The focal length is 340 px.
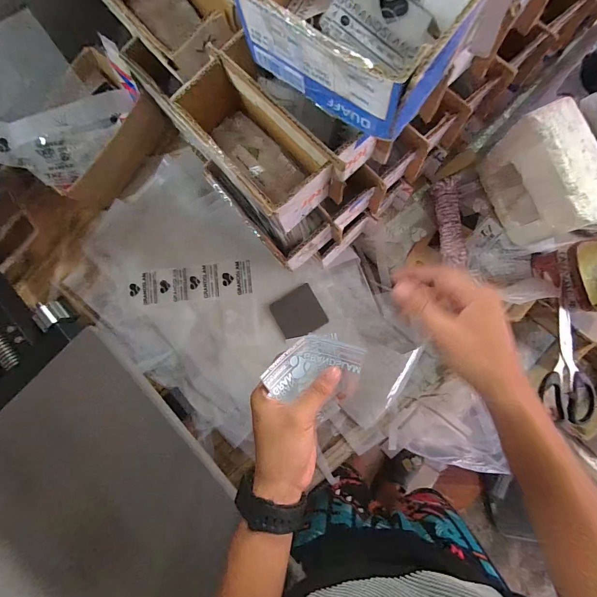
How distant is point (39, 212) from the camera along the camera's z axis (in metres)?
0.628

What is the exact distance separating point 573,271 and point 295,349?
362mm

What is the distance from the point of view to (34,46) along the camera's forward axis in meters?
0.528

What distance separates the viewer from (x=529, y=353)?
489mm

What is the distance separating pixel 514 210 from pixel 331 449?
1.470ft

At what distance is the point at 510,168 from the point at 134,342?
0.630m

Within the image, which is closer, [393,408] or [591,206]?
[591,206]

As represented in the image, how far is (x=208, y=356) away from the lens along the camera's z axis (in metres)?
0.589

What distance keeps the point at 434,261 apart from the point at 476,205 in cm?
10.8

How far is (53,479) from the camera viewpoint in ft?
1.627

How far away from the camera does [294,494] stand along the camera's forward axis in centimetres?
30.9

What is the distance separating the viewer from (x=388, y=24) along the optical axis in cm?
27.6

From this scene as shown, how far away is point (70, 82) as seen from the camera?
1.854ft

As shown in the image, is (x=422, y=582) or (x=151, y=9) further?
(x=151, y=9)

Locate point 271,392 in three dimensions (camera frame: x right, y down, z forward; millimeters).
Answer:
(-26, 90, 331)

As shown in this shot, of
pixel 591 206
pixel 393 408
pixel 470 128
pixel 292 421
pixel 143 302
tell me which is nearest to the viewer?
pixel 292 421

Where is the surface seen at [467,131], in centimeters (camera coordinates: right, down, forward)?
(23.5, -23.2, 47.8)

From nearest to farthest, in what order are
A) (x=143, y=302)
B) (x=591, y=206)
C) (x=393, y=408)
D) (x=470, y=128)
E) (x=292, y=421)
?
(x=292, y=421), (x=591, y=206), (x=470, y=128), (x=393, y=408), (x=143, y=302)

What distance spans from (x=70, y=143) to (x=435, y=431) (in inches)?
39.07

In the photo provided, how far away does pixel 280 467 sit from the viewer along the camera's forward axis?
0.300 metres

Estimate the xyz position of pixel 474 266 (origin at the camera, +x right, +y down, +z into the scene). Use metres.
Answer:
(0.264, -0.047, 0.516)

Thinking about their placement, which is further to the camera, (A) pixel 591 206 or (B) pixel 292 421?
(A) pixel 591 206

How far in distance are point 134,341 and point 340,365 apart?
1.369ft
